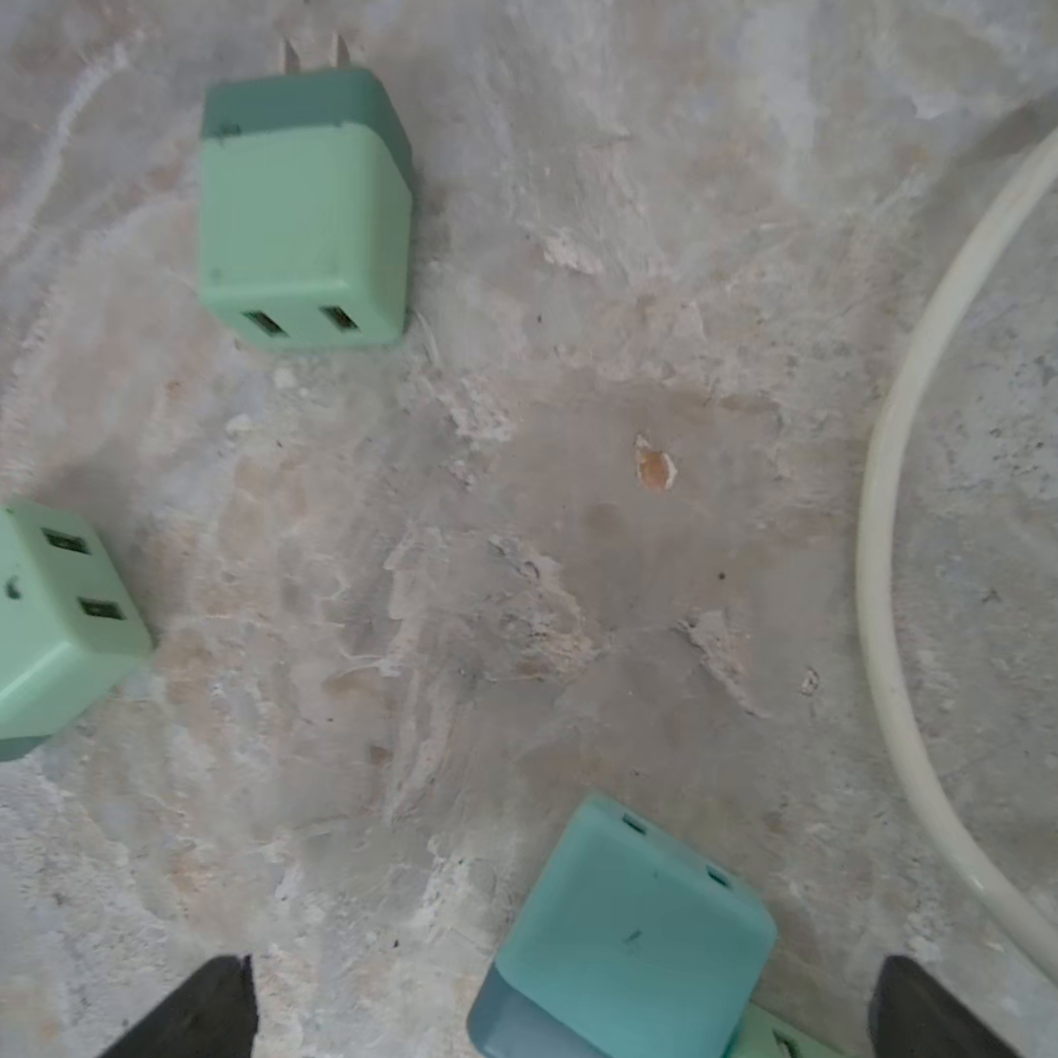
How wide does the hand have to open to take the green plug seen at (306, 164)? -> About 45 mm.
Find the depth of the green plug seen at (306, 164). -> About 139 mm.
